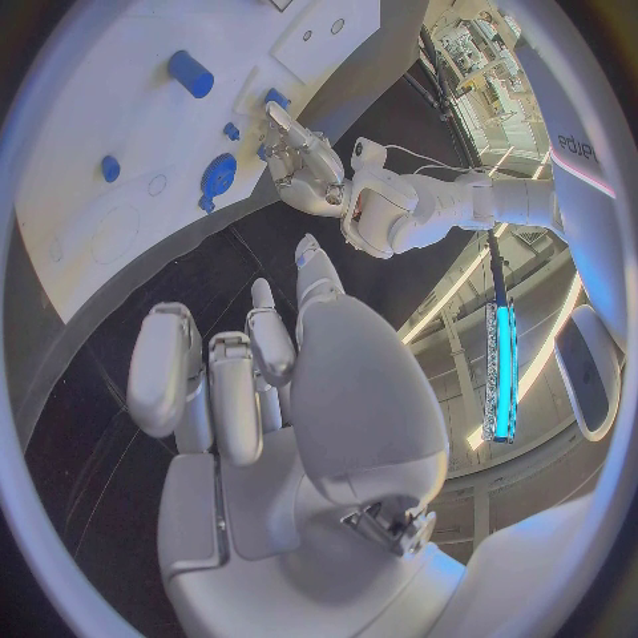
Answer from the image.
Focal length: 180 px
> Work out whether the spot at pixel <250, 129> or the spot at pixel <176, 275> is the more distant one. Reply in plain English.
That's the spot at pixel <176, 275>.
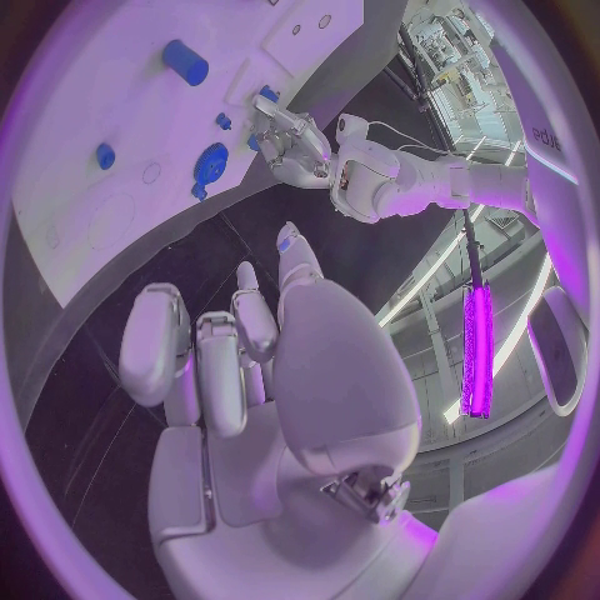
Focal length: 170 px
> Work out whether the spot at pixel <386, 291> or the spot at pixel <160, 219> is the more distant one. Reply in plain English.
That's the spot at pixel <386, 291>.
